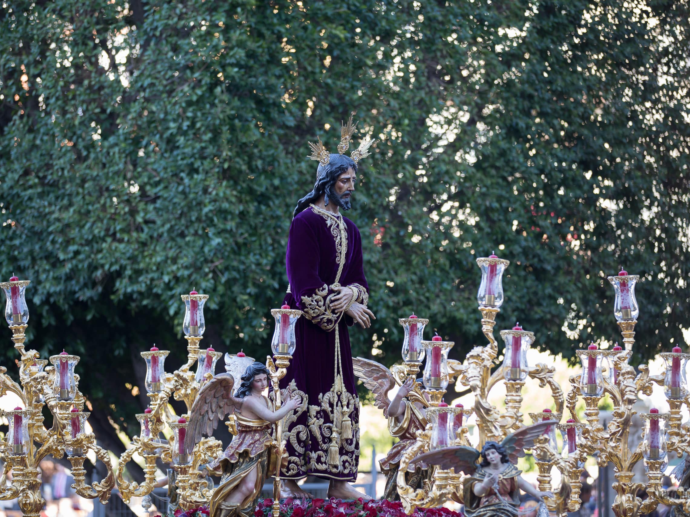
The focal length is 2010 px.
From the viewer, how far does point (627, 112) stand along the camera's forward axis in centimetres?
2866

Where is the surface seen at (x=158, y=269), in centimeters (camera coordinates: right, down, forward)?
(-231, 13, 2483)

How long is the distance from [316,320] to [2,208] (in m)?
14.3

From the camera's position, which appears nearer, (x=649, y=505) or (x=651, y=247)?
(x=649, y=505)

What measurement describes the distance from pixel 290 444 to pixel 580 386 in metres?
3.11

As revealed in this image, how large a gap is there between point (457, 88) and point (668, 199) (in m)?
3.65

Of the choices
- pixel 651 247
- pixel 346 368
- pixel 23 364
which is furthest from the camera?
pixel 651 247

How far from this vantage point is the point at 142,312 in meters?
27.2

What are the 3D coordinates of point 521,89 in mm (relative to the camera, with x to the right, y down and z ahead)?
(2480, -2379, 28251)

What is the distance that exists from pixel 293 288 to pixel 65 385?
3.00m

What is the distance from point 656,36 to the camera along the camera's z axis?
29611 millimetres

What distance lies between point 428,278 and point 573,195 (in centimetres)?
292

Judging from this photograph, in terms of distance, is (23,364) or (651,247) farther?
(651,247)

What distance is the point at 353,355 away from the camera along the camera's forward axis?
87.1 ft

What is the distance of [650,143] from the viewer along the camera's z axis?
29221mm

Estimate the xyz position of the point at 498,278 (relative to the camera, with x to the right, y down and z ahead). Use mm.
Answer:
(1003, 133, 13118)

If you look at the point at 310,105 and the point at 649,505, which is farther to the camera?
the point at 310,105

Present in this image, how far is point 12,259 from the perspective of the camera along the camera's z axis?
26.6m

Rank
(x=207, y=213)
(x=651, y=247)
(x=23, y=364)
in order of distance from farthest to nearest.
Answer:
(x=651, y=247) > (x=207, y=213) > (x=23, y=364)

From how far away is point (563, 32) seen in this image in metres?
29.3

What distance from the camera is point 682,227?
28971 mm

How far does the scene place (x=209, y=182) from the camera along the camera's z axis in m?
24.4

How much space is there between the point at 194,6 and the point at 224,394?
1296 cm
